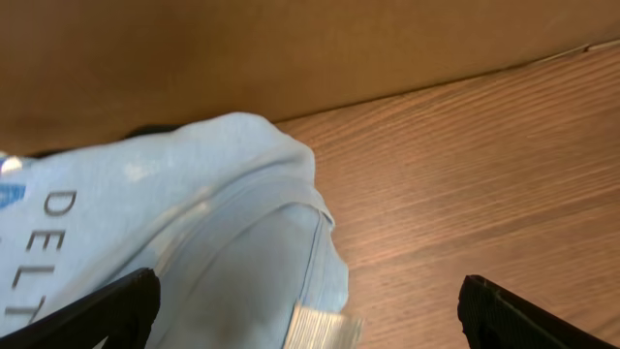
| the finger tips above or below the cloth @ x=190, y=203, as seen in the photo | below |
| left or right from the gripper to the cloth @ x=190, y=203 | left |
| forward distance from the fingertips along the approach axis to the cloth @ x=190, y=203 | 2 inches |
